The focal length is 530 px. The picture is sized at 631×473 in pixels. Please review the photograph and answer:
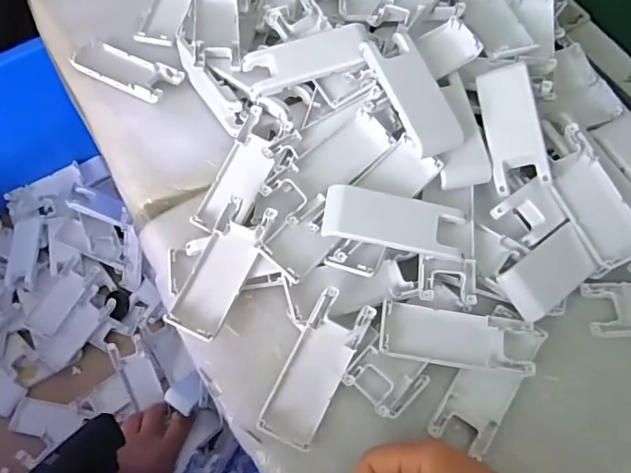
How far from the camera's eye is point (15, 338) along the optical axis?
0.658m

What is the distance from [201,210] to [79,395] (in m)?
0.353

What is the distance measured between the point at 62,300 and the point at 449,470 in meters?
0.528

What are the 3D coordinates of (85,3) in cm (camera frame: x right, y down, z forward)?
(-22.7, -23.0, 52.4)

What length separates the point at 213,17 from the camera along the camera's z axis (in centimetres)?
46.4

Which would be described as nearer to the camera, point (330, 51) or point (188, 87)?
point (330, 51)

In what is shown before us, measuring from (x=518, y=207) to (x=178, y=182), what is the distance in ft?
0.887

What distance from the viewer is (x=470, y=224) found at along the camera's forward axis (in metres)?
0.389

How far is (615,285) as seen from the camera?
0.388 metres

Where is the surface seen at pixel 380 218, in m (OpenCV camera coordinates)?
(0.046, -0.013, 0.378)

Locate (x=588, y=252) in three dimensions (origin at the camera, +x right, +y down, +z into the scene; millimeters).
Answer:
(195, 12, 380)

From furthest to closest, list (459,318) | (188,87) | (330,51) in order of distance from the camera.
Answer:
1. (188,87)
2. (330,51)
3. (459,318)

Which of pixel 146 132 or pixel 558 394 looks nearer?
pixel 558 394

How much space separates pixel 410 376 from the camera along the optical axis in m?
0.364

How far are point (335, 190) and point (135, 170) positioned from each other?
0.181 meters

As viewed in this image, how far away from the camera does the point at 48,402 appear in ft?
2.069

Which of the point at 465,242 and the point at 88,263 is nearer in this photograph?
the point at 465,242

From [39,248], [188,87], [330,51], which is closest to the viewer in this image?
[330,51]

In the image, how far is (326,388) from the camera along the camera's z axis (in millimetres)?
361

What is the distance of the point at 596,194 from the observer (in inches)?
15.24

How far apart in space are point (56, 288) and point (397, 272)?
467 mm

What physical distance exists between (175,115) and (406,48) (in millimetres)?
200

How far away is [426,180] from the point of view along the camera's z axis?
0.388 metres
